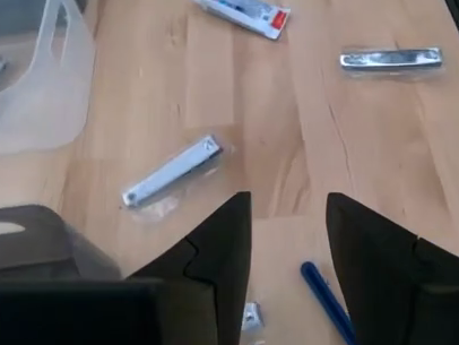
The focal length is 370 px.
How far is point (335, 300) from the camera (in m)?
0.228
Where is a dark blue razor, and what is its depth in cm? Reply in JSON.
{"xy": [328, 302], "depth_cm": 22.7}
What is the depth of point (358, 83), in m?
0.305
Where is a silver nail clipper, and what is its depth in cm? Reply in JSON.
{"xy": [172, 171], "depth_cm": 27.0}
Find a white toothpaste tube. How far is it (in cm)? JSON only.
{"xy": [237, 7], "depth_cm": 33.8}
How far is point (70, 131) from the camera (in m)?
0.294
